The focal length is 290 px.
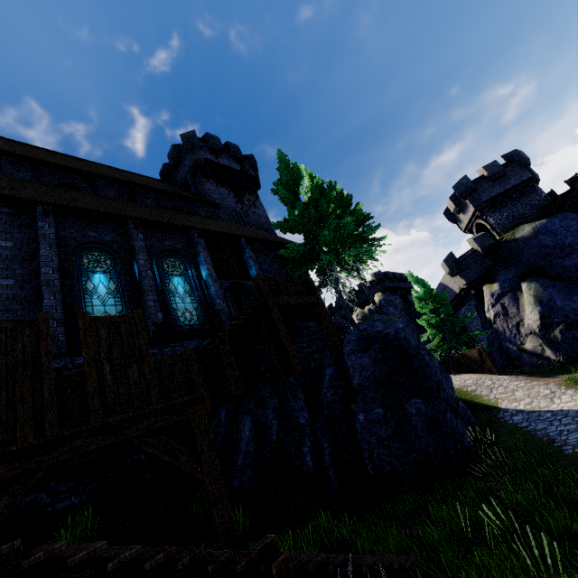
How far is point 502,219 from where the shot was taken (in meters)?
27.1

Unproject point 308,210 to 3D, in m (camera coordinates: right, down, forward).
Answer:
(1.04, -4.18, 15.47)

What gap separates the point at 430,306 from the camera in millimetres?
27141

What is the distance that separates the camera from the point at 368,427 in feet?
35.5

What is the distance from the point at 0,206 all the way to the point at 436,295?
3037cm

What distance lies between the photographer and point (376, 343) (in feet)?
38.5

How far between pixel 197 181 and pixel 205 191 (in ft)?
6.09

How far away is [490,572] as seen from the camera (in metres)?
4.62

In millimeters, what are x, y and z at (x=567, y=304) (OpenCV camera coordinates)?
(18664, 1059, 19359)

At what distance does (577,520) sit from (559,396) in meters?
9.92

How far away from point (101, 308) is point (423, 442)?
12593 millimetres

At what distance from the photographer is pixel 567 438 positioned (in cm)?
921

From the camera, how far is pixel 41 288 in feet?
30.7

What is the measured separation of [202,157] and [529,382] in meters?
27.3

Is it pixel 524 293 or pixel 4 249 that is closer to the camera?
pixel 4 249

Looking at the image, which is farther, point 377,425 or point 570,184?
point 570,184

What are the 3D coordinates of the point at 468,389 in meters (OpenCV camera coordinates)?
(11.20, 6.29, 18.06)

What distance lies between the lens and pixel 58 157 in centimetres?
1805

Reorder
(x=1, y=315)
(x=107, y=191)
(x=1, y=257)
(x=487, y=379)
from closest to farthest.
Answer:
(x=1, y=315) < (x=1, y=257) < (x=107, y=191) < (x=487, y=379)

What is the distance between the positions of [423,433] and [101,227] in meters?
15.0

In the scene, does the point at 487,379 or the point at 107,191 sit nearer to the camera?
the point at 107,191

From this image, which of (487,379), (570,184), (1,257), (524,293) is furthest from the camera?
(570,184)

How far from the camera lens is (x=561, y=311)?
63.8 ft
